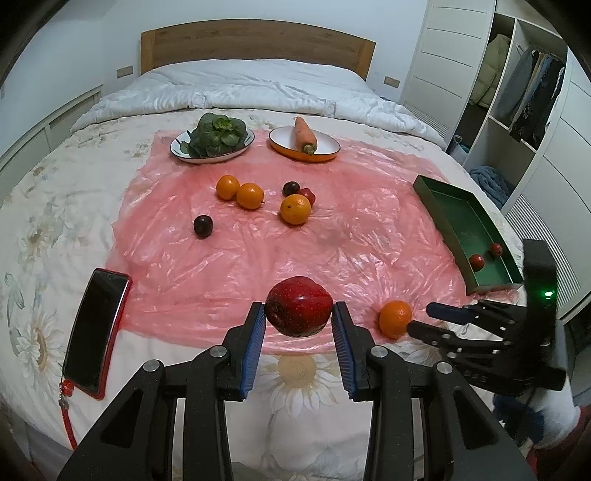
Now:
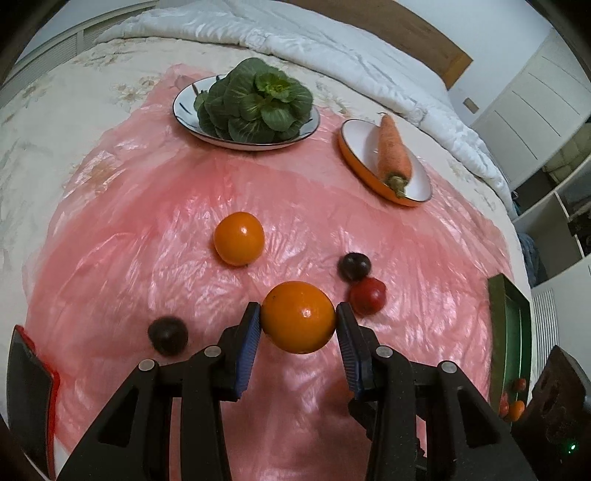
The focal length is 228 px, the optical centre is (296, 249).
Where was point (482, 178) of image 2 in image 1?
[405, 132]
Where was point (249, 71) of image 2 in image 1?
[208, 121]
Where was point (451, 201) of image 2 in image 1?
[364, 150]
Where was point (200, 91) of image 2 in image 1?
[181, 141]
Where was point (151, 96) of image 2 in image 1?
[153, 151]
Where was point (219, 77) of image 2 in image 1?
[188, 131]
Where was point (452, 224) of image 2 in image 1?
[365, 161]
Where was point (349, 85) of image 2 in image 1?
[274, 109]
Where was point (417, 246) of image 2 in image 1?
[334, 176]
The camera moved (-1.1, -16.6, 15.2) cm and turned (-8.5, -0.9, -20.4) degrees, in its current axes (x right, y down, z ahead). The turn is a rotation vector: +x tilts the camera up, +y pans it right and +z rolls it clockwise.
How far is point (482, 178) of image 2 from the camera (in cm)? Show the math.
Same point in image 1: (405, 132)
Lens distortion: too large to triangulate
Depth ≈ 56.7 cm
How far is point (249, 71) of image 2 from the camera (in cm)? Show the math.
Same point in image 1: (208, 121)
Lens distortion: too large to triangulate
Depth ≈ 17.6 cm
